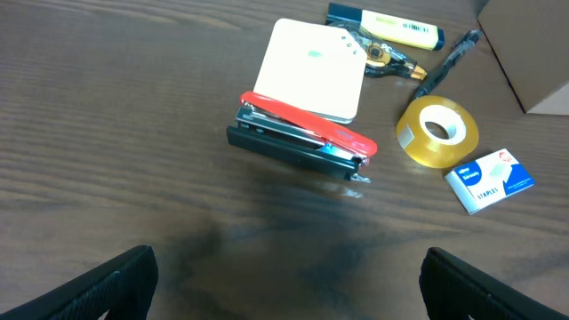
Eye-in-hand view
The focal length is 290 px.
If a tape measure were stretched from the stapler at (281, 132) to the tape roll at (437, 152), which way would it unroll in the image, right or left?
Answer:
right
Which side of the tape roll at (437, 152) needs a block so the stapler at (281, 132) can't slide sideways into it, left or right, from the camera's view?
Answer:
left
